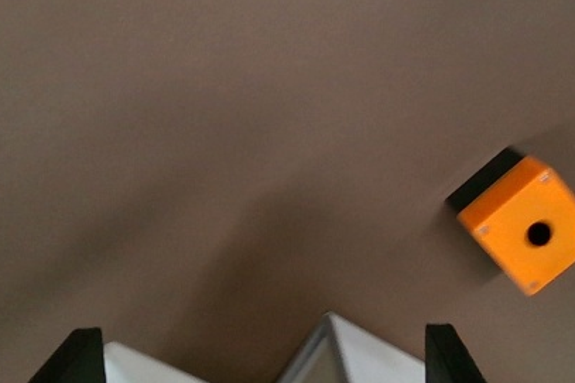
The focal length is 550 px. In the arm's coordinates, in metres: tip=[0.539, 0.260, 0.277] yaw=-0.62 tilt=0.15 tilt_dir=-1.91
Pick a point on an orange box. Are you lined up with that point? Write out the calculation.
Orange box: pixel (531, 224)
Where the gripper would land: (269, 122)
Offset right in the picture: about 0.194 m
Offset up in the picture: about -0.068 m
Picture right, in the arm's axes = (cos(yaw), sin(yaw)) = (cos(-0.62), sin(-0.62)) = (0.814, -0.581)
Picture up, in the arm's axes = (-sin(yaw), cos(yaw)) = (0.581, 0.814)
Move = offset right * picture right + offset up * picture up = 0.194 * (0.814, -0.581) + (-0.068) * (0.581, 0.814) = (0.118, -0.168) m
Target = tip + move = (0.539, 0.260) + (0.118, -0.168) = (0.657, 0.092) m
Distance to move = sqrt(0.118^2 + (-0.168)^2) = 0.205 m
Lined up (within 0.02 m)? 0.205 >= 0.02, so no
